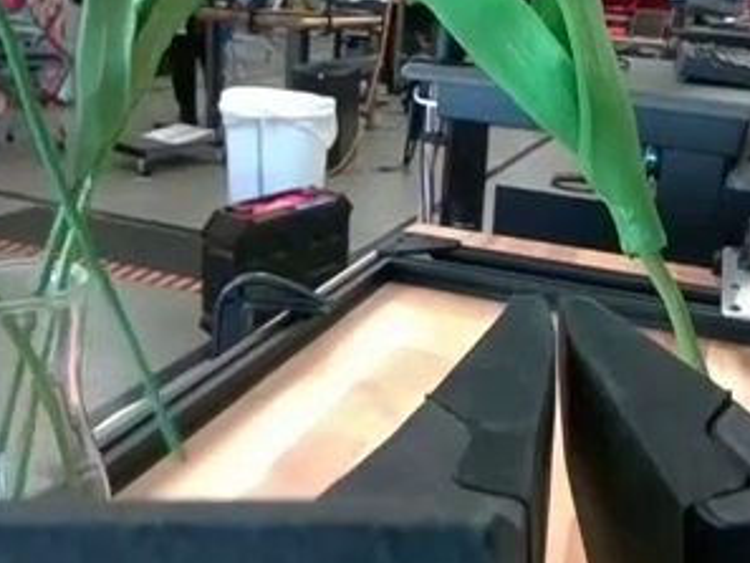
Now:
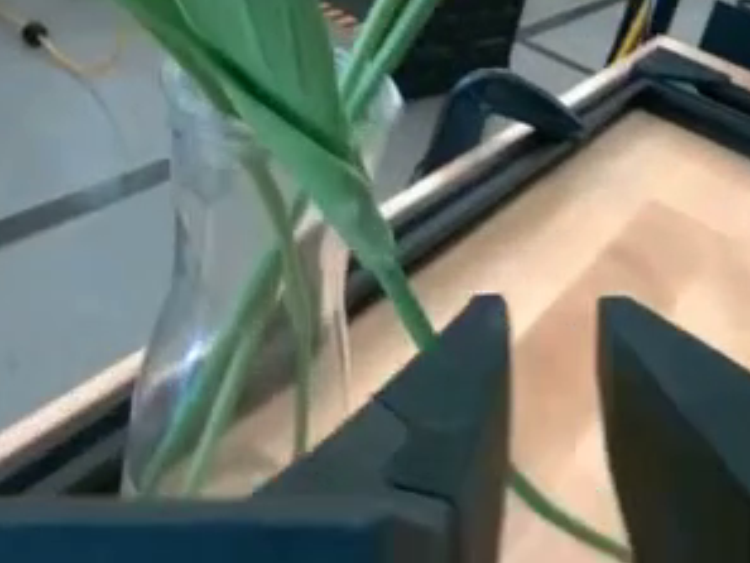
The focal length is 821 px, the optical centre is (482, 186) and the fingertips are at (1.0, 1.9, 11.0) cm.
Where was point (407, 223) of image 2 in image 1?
[178, 396]
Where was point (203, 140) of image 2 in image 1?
out of view
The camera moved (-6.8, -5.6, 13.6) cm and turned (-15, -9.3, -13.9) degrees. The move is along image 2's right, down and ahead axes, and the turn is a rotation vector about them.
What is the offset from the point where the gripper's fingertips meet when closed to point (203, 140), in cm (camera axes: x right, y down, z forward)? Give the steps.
Match in image 1: out of view, so can't triangulate
Depth by eye ≈ 14.6 cm
Right of the camera = (x - centre x) × depth / focal length = (203 - 482) × 14.6 / 821 = -5.0 cm
Down from the camera = (y - centre y) × depth / focal length = (140 - 186) × 14.6 / 821 = -0.8 cm
From the fingertips = (right, down, depth) - fingertips = (-5.0, -0.8, 14.6) - (1.0, 1.9, 11.0) = (-6.0, -2.7, 3.6) cm
If I closed now, would that point be between the fingertips? no
